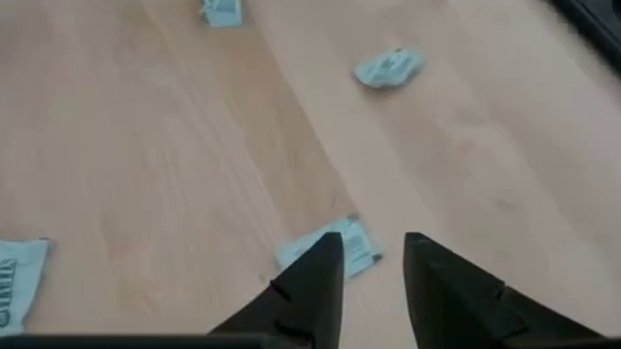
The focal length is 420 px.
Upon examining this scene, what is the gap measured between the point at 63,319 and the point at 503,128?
31.6 cm

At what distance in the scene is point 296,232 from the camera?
0.829ft

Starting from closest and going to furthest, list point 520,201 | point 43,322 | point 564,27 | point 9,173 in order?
point 43,322 < point 9,173 < point 520,201 < point 564,27

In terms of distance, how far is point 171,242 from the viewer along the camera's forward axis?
0.779ft

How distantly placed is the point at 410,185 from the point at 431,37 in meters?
0.15

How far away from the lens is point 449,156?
0.30 metres

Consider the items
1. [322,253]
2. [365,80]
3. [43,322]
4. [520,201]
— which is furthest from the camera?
[365,80]

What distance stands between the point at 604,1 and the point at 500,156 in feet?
6.55

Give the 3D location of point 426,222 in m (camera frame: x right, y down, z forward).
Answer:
(0.076, 0.031, 0.271)

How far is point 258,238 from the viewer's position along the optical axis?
247 mm

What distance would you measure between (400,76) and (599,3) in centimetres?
198.5

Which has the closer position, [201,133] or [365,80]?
[201,133]

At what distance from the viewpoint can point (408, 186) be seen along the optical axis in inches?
11.10

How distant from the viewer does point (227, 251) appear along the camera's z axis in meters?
0.24

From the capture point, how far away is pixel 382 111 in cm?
31.1

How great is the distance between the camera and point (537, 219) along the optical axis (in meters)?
0.29

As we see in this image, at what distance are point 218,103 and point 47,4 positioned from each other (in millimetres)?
145

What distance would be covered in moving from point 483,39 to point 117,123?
31.0cm

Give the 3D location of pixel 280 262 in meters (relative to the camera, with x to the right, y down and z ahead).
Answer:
(-0.017, 0.051, 0.242)

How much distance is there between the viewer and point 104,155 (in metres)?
0.26

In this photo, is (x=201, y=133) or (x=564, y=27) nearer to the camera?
(x=201, y=133)

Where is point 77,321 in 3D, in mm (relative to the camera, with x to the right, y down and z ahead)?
(-115, 72, 210)

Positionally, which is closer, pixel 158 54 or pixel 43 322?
pixel 43 322
